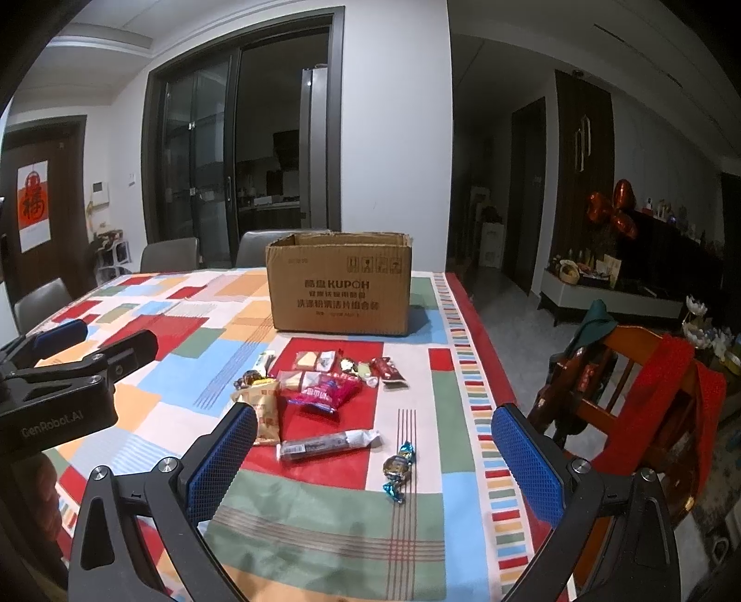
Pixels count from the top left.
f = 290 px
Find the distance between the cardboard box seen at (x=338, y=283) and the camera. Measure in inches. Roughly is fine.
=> 17
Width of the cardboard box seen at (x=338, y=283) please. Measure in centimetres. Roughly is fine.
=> 23
